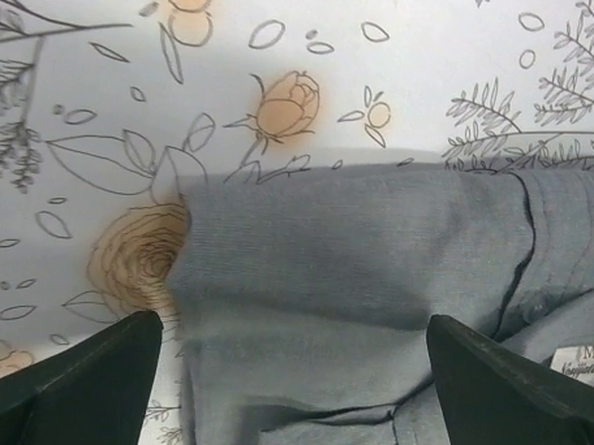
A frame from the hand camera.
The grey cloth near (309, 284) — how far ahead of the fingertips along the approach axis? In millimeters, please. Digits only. 6
